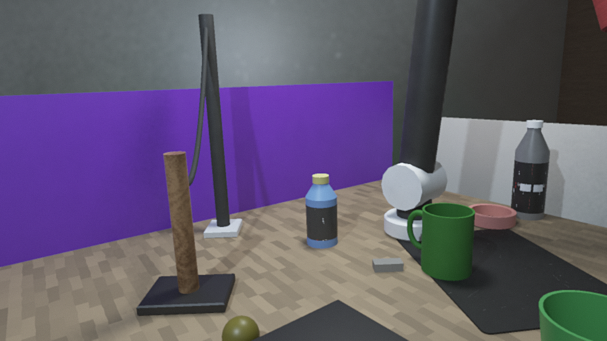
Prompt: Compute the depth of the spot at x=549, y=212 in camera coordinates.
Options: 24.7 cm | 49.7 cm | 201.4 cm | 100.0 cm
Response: 100.0 cm

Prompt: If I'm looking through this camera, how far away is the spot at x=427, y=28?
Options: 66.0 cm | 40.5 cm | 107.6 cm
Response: 66.0 cm

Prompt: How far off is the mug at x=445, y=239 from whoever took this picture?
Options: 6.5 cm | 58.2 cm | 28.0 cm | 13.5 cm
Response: 58.2 cm

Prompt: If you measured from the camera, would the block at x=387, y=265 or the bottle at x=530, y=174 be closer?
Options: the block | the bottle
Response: the block

